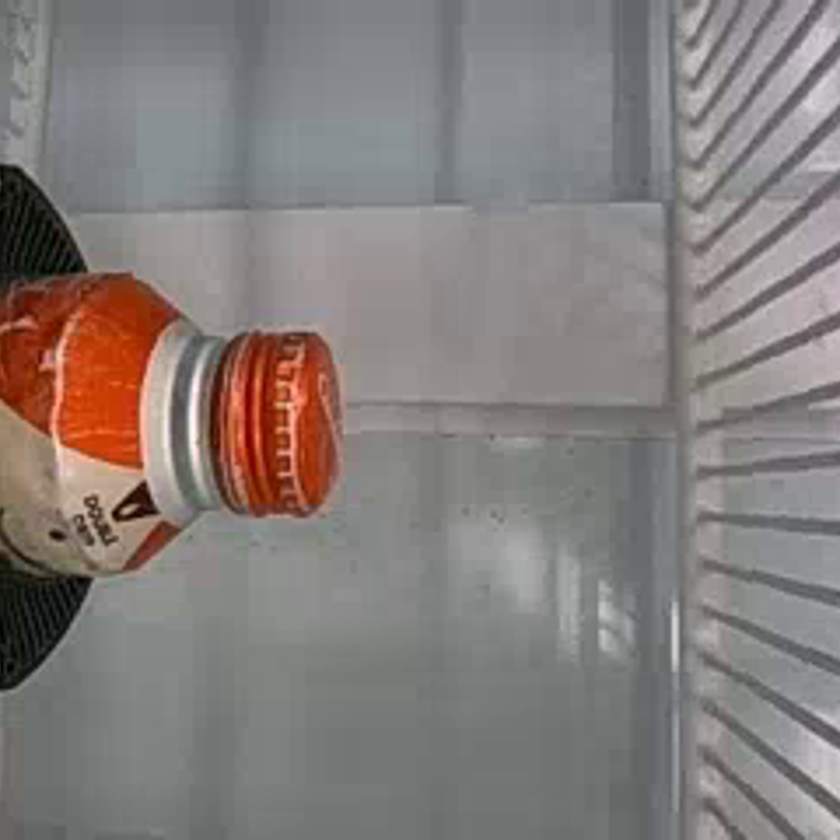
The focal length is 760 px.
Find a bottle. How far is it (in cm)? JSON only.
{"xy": [22, 425], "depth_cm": 12.7}
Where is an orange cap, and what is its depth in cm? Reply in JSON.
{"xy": [278, 411], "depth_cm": 12.7}
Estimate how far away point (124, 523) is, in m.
0.134
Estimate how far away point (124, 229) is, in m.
0.338
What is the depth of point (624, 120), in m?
0.330
